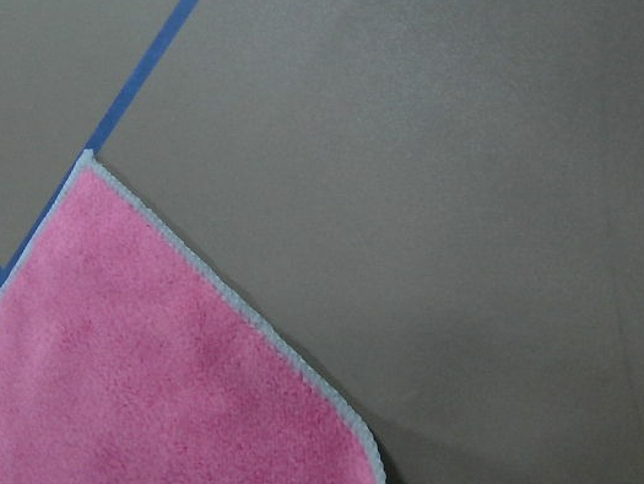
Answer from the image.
The point at (125, 385) sits 0.240 meters from the camera.
The vector from the point at (340, 156) to the point at (472, 0) has a length of 0.074 meters.
The depth at the point at (472, 0) is 0.205 meters.
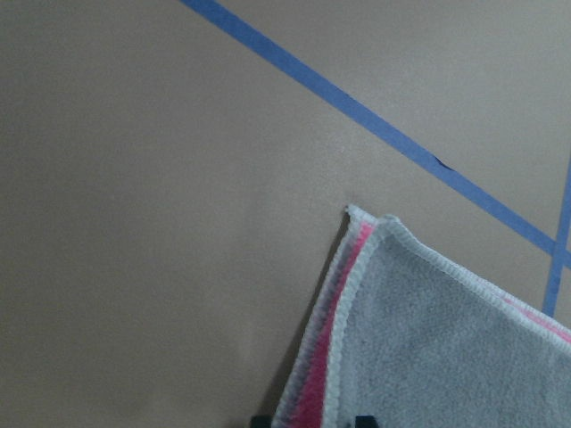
The point at (151, 315) sits 0.152 meters from the camera.
The vector from the point at (280, 168) to the point at (134, 259) has a length of 0.071 meters.
The depth at the point at (134, 259) is 0.152 meters.
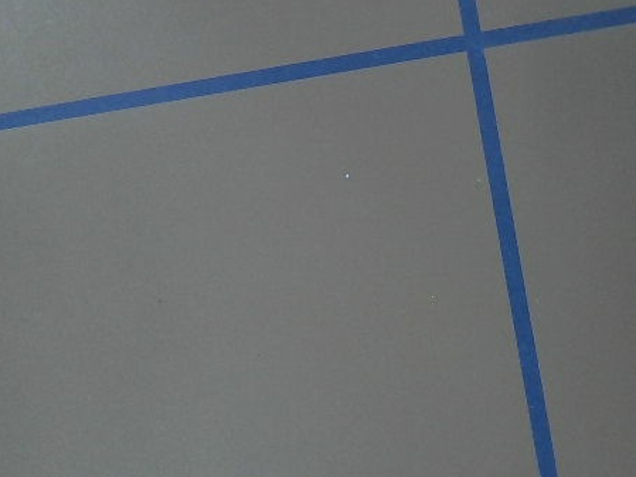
The point at (377, 177) sits 0.386 meters from the camera.
The vector from the point at (167, 336) to the point at (71, 377) has a length of 0.064 meters.
The depth at the point at (71, 377) is 0.400 meters.
